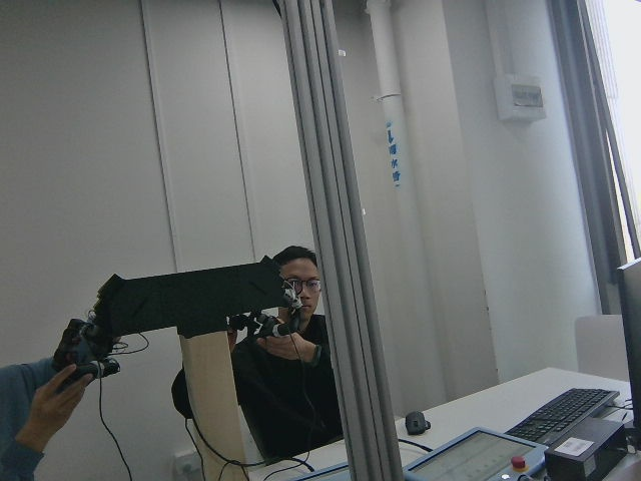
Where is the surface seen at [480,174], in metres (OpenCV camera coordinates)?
(0.857, -0.368, 2.510)

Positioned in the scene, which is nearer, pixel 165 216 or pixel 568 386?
pixel 568 386

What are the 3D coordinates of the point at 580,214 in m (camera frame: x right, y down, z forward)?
(1.331, -0.145, 2.388)

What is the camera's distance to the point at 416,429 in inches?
42.90

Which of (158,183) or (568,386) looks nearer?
(568,386)

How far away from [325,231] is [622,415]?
2.681 ft

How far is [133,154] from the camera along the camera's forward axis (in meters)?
2.153

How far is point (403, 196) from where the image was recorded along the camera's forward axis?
8.980 feet

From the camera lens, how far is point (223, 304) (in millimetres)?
973

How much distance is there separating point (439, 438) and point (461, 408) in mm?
178

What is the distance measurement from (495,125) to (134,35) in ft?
5.986

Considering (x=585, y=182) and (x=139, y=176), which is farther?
(x=585, y=182)

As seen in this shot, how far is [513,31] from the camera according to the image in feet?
7.565

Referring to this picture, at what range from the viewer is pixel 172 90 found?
88.11 inches

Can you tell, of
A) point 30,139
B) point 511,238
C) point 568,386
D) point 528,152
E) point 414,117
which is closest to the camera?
point 568,386

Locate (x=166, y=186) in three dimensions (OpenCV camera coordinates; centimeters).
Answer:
(-72.5, -26.5, 219.1)

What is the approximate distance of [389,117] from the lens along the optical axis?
2.721 metres

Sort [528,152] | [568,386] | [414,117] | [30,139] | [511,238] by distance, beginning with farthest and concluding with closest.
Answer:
[414,117], [511,238], [528,152], [30,139], [568,386]

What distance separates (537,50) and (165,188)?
1.971 meters

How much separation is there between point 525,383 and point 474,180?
4.842 feet

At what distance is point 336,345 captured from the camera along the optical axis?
0.596 meters

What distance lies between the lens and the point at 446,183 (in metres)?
2.622

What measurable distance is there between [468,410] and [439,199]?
5.429 feet
